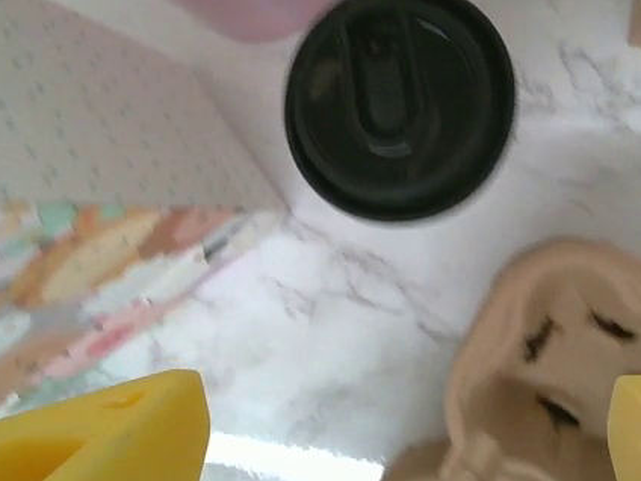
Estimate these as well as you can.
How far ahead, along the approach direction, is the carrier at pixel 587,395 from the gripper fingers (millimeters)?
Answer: approx. 132 mm
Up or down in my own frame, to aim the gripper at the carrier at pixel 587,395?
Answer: down
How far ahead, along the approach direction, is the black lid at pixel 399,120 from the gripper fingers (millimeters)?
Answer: approx. 125 mm
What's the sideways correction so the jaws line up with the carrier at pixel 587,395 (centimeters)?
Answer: 8.1 cm right
